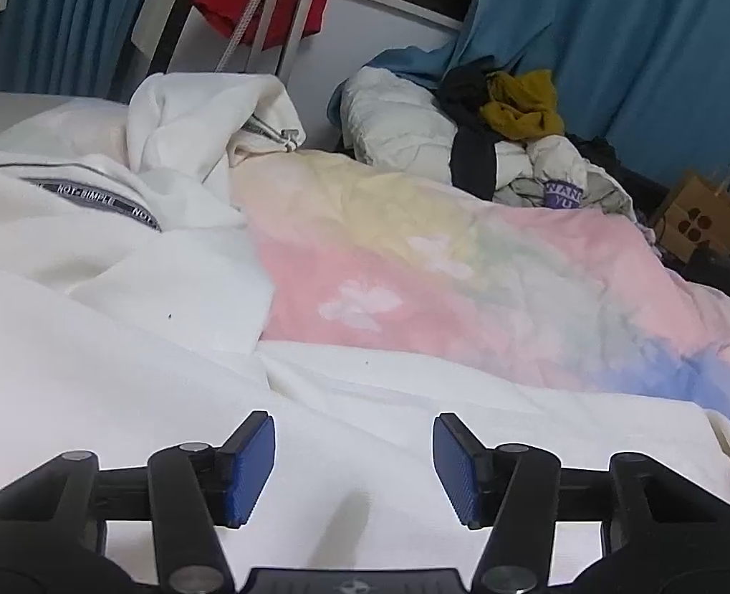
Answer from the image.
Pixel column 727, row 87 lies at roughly 1640 mm from the camera.
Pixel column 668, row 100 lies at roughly 1674 mm from the camera.
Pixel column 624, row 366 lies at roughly 539 mm from the camera.
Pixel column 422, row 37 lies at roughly 1587 mm from the camera.
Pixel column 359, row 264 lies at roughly 513 mm from the camera.
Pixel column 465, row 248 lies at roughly 631 mm from the camera.
